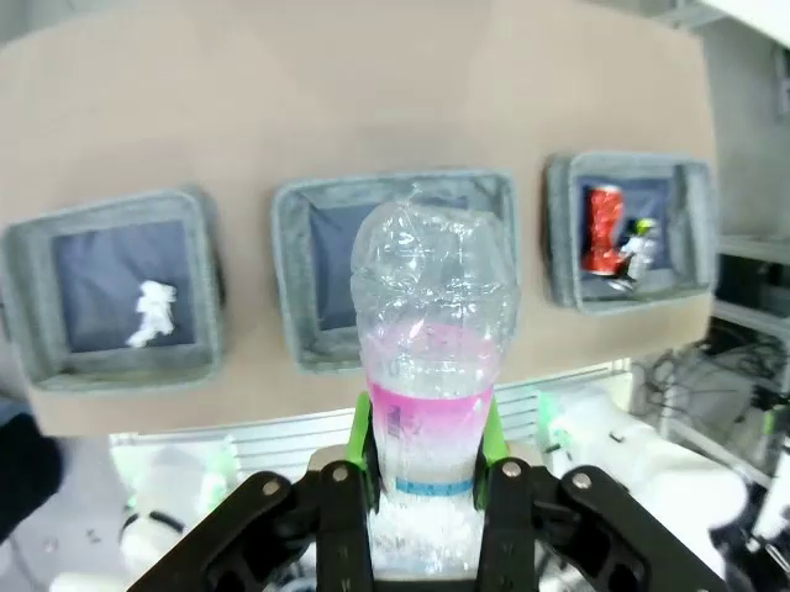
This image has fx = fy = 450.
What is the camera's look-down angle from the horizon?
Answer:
73°
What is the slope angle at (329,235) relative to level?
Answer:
2°
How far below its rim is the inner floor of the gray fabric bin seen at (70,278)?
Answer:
0.08 m
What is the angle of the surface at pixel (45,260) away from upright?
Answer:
71°
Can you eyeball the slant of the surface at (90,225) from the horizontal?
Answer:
19°
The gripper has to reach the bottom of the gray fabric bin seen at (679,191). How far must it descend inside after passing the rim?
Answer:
0.07 m
